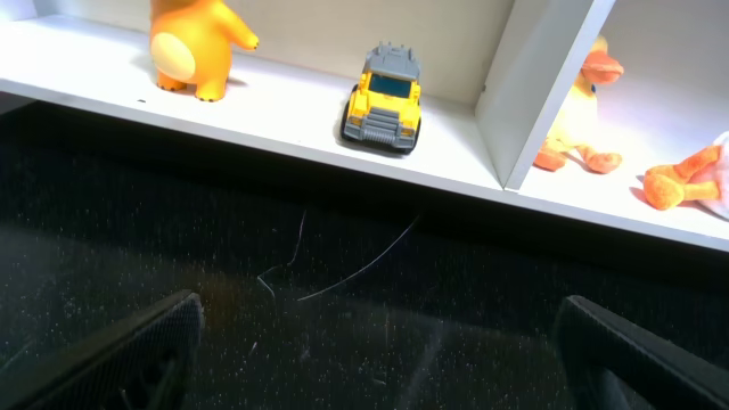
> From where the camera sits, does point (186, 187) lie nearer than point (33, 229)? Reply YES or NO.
NO
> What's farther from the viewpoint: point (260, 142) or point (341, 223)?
point (341, 223)
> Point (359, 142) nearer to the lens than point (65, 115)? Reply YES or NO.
YES
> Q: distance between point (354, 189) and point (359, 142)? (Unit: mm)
123 mm
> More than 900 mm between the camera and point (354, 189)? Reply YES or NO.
NO
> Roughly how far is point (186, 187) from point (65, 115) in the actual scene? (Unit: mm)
209 mm
